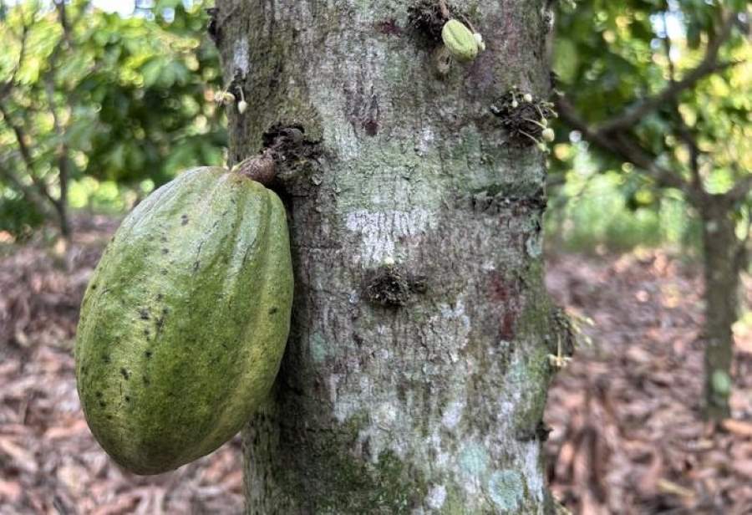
3D dist the green cocoa pod at (184, 321) to pixel (495, 203):
18 cm.
the green cocoa pod at (184, 321) z-depth:
57 cm.
3D dist pixel (205, 196) to pixel (255, 359):
9 cm.
camera-to-pixel (205, 196) distance:
59 cm.
pixel (255, 359) camera range:
58 cm.
pixel (495, 203) depth from viewpoint:
61 cm.
pixel (112, 373) observed depth:
57 cm.
